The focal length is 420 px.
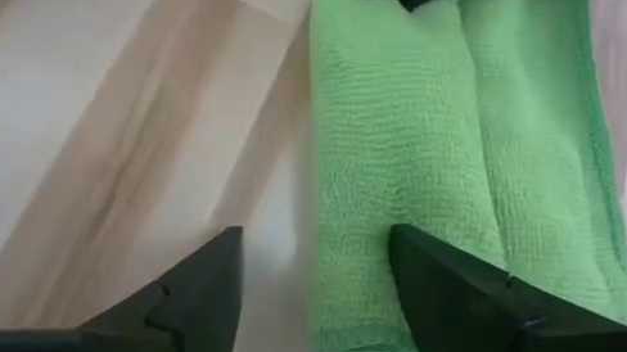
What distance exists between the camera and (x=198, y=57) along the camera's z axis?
0.123m

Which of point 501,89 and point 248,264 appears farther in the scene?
point 501,89

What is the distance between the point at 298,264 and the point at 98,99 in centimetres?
7.3

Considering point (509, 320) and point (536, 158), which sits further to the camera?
point (536, 158)

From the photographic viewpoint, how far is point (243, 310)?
0.111 metres

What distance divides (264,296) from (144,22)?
0.087 m

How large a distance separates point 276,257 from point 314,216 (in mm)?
16

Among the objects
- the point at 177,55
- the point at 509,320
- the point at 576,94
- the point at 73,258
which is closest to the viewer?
the point at 509,320

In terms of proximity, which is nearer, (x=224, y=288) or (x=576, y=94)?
(x=224, y=288)

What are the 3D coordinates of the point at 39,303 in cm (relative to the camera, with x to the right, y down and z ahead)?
(-6.6, 3.1, 9.6)

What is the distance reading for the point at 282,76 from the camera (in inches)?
5.15

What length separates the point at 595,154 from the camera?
0.152 m

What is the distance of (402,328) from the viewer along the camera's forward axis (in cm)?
10.8

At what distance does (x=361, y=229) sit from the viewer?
0.381 ft

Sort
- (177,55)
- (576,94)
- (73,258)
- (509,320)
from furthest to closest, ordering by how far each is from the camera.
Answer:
1. (576,94)
2. (177,55)
3. (73,258)
4. (509,320)

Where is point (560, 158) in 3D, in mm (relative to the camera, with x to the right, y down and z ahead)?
(81, -6, 144)

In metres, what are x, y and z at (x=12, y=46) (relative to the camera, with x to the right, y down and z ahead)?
(-0.082, -0.035, 0.106)

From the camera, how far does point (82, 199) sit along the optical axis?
0.341 ft

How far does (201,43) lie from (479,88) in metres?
0.091

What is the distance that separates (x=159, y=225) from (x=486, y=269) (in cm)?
7.8

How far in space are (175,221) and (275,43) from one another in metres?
0.064

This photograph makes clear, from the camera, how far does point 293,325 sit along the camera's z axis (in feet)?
0.376

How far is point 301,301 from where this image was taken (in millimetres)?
117
